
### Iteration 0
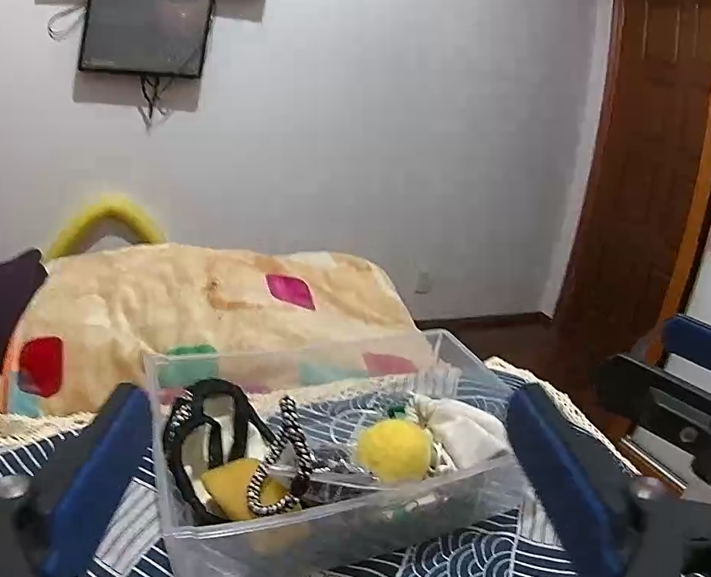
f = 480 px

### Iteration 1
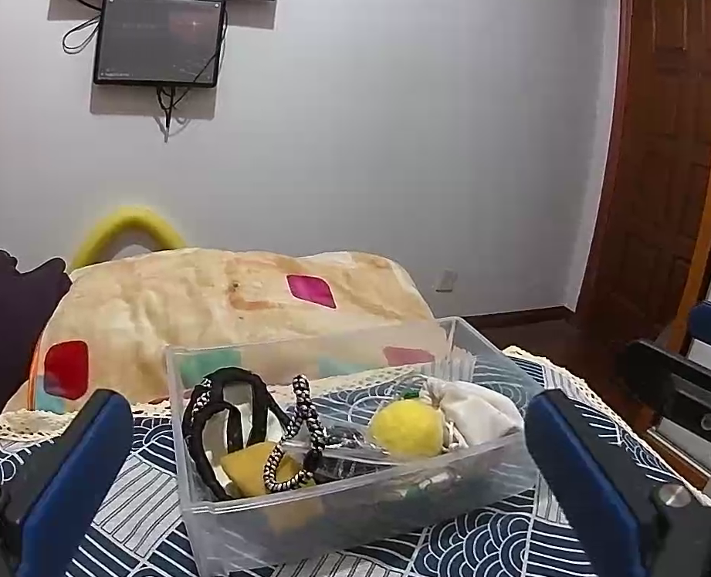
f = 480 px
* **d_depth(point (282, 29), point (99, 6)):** 0.3m.
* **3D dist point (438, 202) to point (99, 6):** 1.5m.
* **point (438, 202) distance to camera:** 1.9m.
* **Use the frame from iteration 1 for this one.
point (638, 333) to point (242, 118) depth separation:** 0.5m.
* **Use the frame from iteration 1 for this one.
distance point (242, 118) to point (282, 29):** 0.3m.
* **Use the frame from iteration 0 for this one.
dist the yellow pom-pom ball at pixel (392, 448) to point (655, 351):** 1.3m.
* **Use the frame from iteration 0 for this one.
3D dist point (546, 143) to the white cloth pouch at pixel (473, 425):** 2.1m.
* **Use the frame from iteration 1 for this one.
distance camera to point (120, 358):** 0.6m.
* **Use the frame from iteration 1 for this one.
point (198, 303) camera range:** 0.7m.
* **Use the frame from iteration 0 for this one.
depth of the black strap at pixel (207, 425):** 0.3m.
